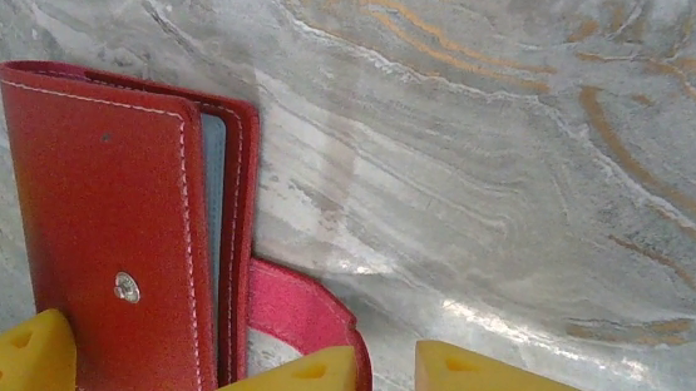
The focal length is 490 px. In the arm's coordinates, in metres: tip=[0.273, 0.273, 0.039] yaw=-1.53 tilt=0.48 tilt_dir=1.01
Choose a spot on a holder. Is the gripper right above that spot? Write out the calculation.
Holder: at (103, 231)
Spot straight below the gripper: (426, 312)
Offset right in the image ≈ -0.078 m
Offset up in the image ≈ 0.018 m
Image right, in the arm's axes = (cos(yaw), sin(yaw)) = (cos(-1.53), sin(-1.53)) = (0.041, -0.999)
Image up, in the arm's axes = (-sin(yaw), cos(yaw)) = (0.999, 0.041)
Move = offset right × image right + offset up × image up = -0.078 × (0.041, -0.999) + 0.018 × (0.999, 0.041) = (0.015, 0.079) m
Target = tip + move = (0.273, 0.273) + (0.015, 0.079) = (0.288, 0.352) m
Distance to move = √(0.015² + 0.079²) = 0.080 m
Lined up (within 0.02 m)? 0.080 ≥ 0.02, so no
